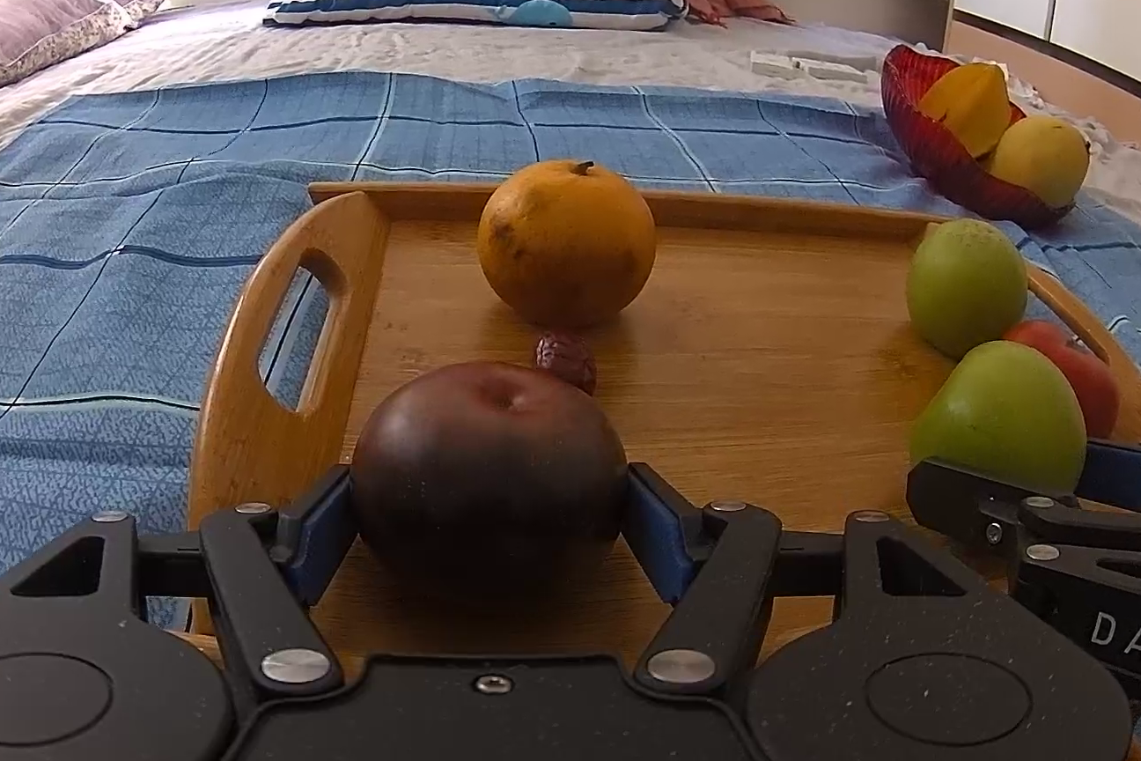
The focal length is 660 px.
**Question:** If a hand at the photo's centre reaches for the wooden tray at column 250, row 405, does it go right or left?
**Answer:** left

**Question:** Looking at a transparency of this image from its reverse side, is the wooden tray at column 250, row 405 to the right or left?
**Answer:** right

